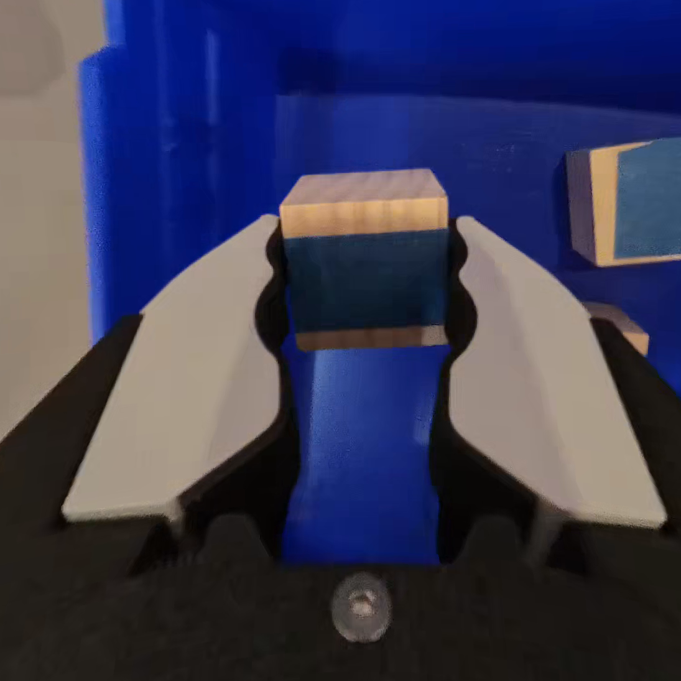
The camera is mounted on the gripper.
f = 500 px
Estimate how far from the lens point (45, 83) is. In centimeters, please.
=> roughly 22.4 centimeters
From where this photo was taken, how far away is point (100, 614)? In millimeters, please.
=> roughly 55 millimeters
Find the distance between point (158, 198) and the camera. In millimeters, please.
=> roughly 143 millimeters
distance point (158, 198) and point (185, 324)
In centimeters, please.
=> roughly 6.8 centimeters
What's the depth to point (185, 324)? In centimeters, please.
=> roughly 9.2 centimeters
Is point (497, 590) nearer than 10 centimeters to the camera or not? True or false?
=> true
